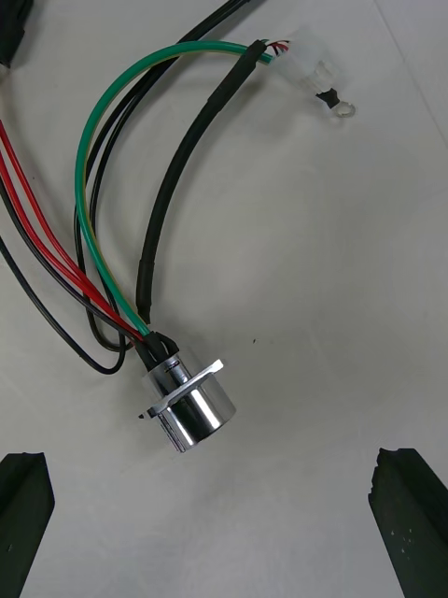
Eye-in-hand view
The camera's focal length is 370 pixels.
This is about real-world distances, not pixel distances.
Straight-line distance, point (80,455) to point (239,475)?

Roughly 2.6 inches

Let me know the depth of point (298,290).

Roughly 5.8 inches

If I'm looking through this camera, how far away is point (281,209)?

Roughly 5.5 inches

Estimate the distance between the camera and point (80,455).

Roughly 5.8 inches

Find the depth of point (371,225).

Roughly 5.7 inches

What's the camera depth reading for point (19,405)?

Roughly 5.6 inches

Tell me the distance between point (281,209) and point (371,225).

Roughly 1.5 inches

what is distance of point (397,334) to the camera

Roughly 6.1 inches

